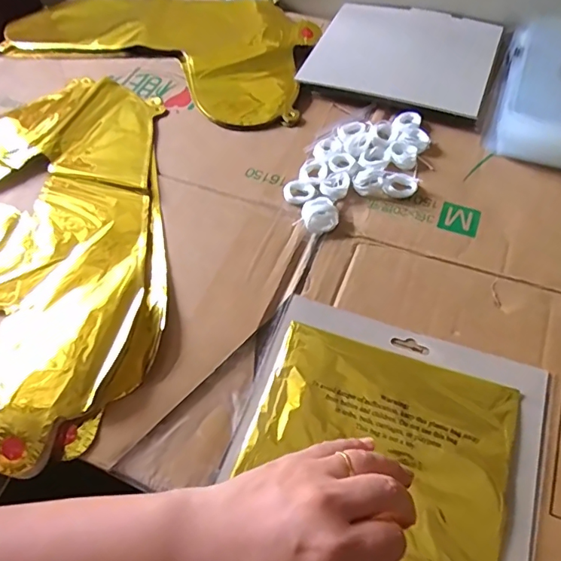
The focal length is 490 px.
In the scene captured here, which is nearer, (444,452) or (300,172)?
(444,452)

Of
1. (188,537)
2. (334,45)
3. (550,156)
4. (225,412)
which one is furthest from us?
(334,45)

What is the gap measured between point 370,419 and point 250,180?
0.836 feet

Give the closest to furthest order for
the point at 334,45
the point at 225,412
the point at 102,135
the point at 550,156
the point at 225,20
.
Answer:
1. the point at 225,412
2. the point at 550,156
3. the point at 102,135
4. the point at 334,45
5. the point at 225,20

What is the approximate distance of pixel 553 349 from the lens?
0.36m

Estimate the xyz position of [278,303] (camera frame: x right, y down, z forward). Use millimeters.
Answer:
(-1, 18, 400)

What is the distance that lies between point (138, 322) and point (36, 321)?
8.4 centimetres

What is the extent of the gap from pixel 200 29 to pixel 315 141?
265 mm

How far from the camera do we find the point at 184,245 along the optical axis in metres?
0.43

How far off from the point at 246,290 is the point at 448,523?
219mm

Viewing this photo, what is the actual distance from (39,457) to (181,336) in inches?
4.84

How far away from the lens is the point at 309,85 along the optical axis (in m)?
0.55

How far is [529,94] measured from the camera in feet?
1.61

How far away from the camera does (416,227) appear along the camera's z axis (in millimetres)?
431

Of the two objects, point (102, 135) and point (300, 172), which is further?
point (102, 135)

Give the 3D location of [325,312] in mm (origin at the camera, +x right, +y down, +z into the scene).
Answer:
(36, 26, 391)

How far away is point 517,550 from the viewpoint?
294mm

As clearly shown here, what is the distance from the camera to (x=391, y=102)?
0.53 metres

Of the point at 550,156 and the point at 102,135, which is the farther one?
the point at 102,135

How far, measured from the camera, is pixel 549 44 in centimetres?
54.5

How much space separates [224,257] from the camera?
42.3cm

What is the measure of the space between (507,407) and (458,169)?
0.777 feet

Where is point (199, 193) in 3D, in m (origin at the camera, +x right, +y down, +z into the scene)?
(-0.077, -0.084, 0.473)
